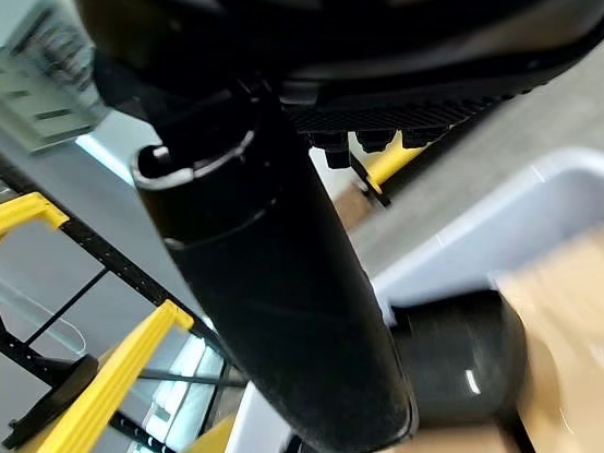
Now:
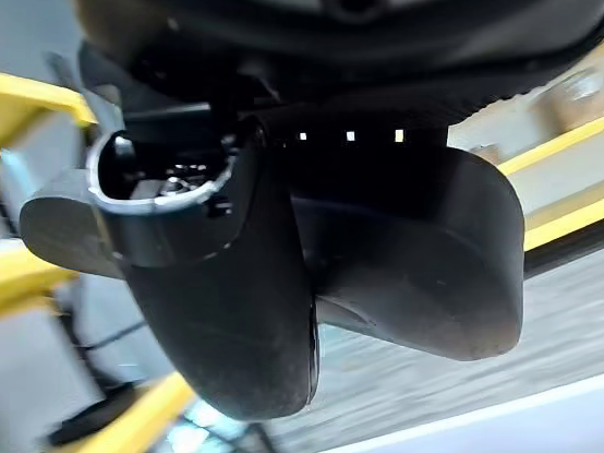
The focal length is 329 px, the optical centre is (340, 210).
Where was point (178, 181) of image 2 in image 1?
moved
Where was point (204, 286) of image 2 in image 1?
on the gripper
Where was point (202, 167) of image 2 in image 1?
moved
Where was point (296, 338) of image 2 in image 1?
on the gripper
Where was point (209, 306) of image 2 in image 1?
on the gripper
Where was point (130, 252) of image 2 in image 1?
on the gripper
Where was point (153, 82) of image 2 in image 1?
on the gripper
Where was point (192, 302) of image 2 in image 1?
on the gripper
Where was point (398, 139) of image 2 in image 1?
moved
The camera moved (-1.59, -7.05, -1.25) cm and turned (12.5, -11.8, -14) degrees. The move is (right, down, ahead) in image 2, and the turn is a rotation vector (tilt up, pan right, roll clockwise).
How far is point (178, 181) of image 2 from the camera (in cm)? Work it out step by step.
Same point in image 1: it moved, so can't triangulate
Depth ≈ 5.9 cm
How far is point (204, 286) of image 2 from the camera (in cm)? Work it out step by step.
Same point in image 1: it moves with the camera, so can't triangulate
Depth ≈ 6.3 cm
